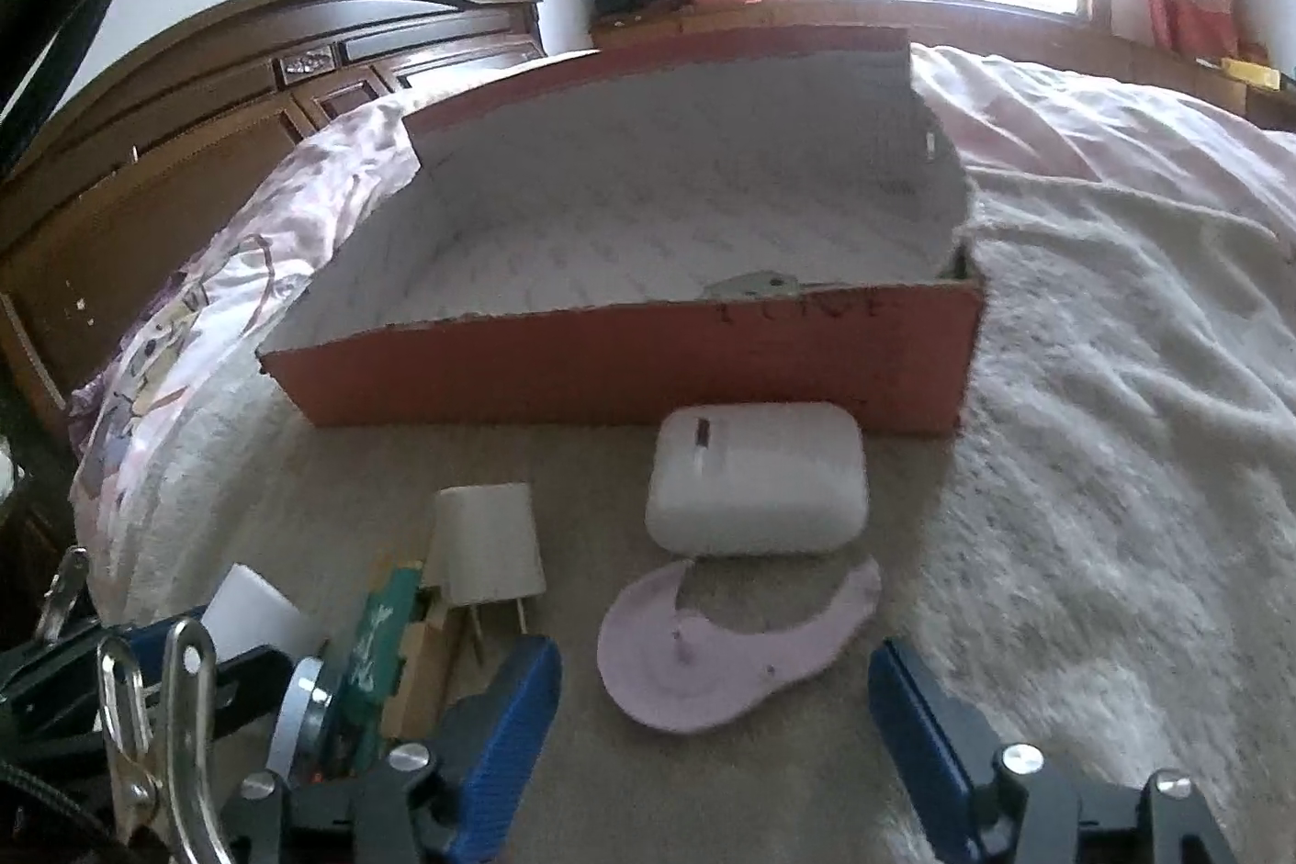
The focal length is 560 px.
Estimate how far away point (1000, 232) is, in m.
0.211
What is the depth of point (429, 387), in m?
0.176
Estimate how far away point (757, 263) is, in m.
0.216
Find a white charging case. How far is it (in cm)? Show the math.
Location: (772, 478)
Endpoints: (650, 482), (865, 476)
Size in the image = √((865 − 650)² + (482 − 476)²) = 215 px
True size ≈ 5.3 cm
Depth = focal length × true size / size in the image = 560 × 5.3 / 215 = 13.8 cm
